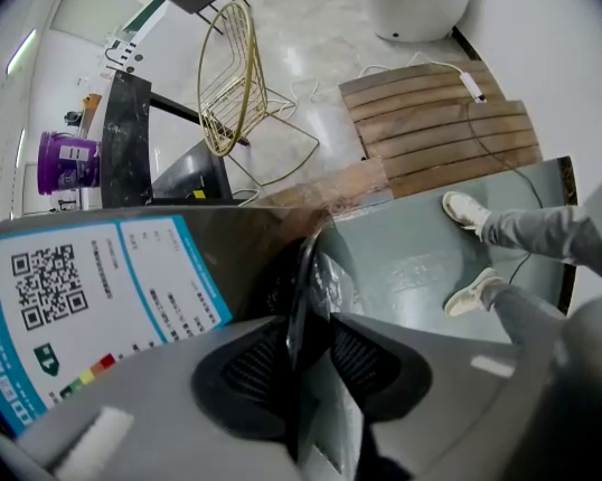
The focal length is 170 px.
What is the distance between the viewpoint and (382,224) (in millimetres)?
579

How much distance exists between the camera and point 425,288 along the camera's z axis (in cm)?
56.5

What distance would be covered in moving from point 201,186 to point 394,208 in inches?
34.02

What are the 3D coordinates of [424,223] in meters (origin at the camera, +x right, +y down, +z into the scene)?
(0.451, -0.060, 0.528)

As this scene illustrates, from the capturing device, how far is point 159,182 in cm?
86.9

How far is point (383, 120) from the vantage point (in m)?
0.65

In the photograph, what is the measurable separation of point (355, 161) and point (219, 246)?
0.90 meters

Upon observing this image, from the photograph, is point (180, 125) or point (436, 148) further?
point (180, 125)

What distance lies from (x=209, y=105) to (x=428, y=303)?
129.9cm

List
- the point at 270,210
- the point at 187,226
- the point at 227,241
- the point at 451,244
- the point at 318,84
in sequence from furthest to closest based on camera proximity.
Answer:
the point at 318,84 > the point at 451,244 > the point at 270,210 > the point at 227,241 > the point at 187,226

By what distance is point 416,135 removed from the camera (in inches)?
21.61

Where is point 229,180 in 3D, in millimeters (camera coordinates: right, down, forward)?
(-498, -416, 1083)

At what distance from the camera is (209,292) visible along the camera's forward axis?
8.2cm

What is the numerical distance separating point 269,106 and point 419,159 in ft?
3.10

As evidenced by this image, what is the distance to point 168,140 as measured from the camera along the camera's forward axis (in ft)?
4.19

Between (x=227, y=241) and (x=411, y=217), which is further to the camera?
(x=411, y=217)

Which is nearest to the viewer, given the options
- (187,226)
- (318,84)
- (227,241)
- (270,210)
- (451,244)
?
(187,226)

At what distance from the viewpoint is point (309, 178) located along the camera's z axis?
92.0 centimetres

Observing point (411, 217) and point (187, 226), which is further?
point (411, 217)

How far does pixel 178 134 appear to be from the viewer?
1.22m

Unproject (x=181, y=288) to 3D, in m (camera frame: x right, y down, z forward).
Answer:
(-0.056, 0.023, 0.069)

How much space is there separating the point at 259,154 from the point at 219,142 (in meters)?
0.43

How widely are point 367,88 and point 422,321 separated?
1144mm
